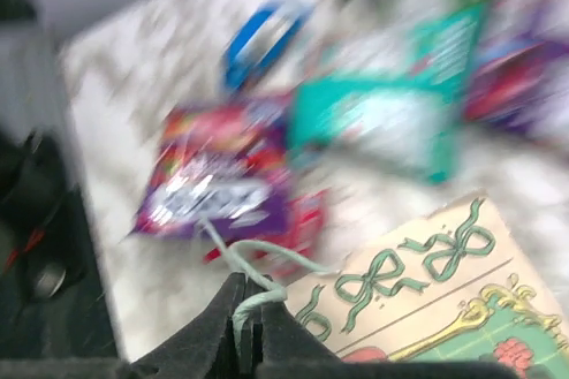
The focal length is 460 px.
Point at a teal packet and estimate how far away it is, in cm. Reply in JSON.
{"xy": [396, 122], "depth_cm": 34.8}
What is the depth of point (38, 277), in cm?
42.8
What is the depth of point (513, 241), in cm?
32.9
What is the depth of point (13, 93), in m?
0.569
